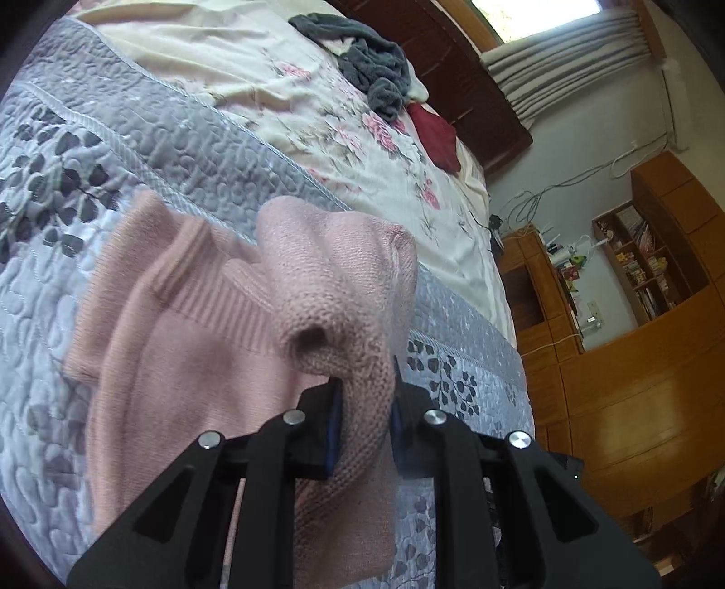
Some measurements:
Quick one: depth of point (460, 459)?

About 0.061 m.

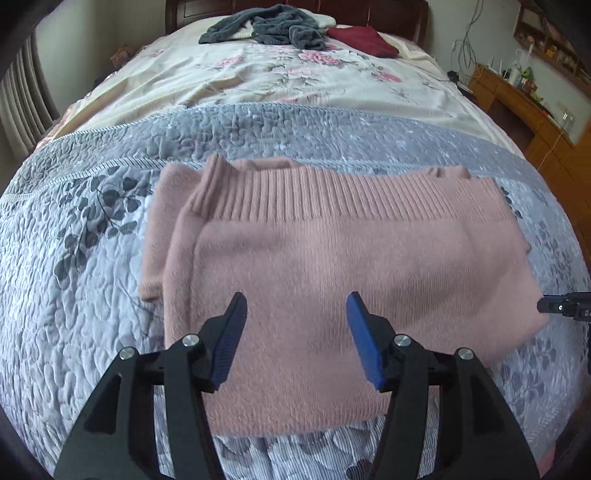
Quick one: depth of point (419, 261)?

About 0.195 m.

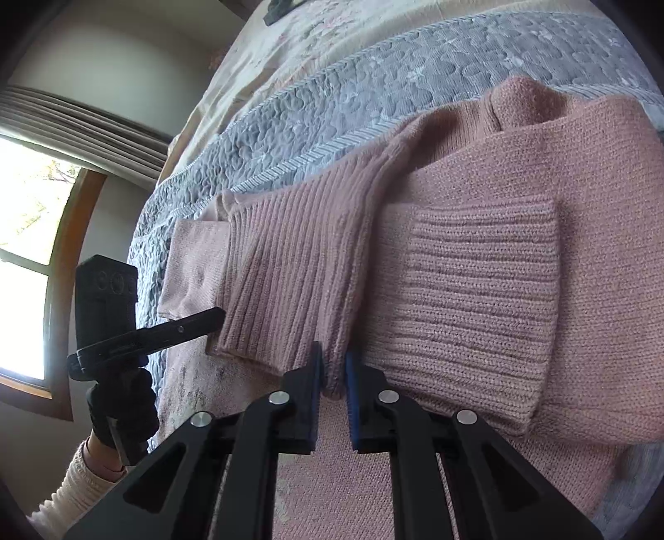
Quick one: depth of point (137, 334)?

About 0.144 m.

